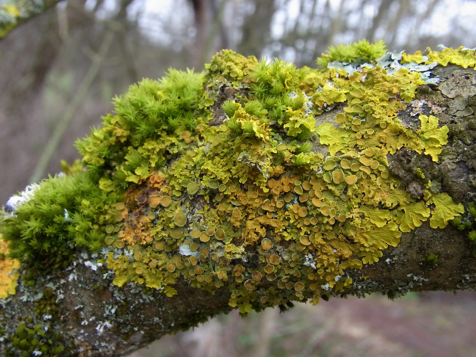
How far is the thin branch near (71, 109) from where the picture was taken? [cm] 44.5 cm
Quick check: width of the thin branch near (71, 109)? [cm] 1.1 cm
